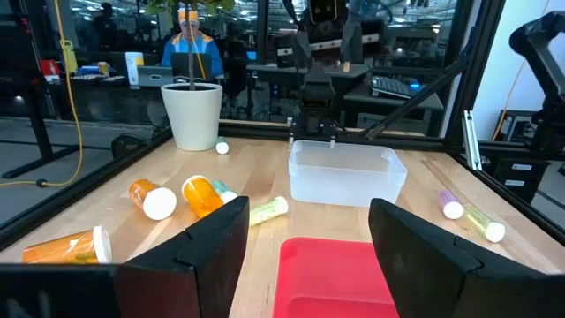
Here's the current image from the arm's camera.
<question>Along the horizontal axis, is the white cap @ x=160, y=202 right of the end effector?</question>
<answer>nope</answer>
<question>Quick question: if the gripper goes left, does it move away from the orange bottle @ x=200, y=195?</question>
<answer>nope</answer>
